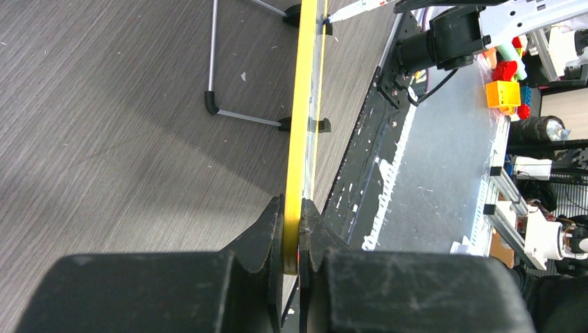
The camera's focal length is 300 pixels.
How much do the fingers need to go left or right to get in line with the board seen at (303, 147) in m?
Answer: 0.006 to the right
